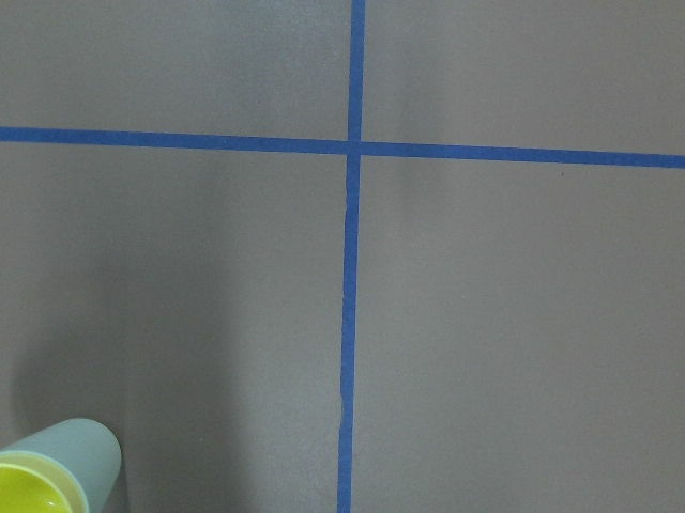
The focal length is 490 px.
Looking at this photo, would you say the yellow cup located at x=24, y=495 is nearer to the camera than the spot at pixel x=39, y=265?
yep
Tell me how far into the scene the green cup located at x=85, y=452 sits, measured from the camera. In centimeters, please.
approx. 29.8 centimeters
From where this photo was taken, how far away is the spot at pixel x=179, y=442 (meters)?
approx. 0.353 meters
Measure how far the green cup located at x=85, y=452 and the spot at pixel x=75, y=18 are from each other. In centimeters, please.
approx. 29.0 centimeters
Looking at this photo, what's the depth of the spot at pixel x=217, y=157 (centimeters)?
approx. 35.3 centimeters
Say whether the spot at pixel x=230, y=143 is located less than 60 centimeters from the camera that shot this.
yep
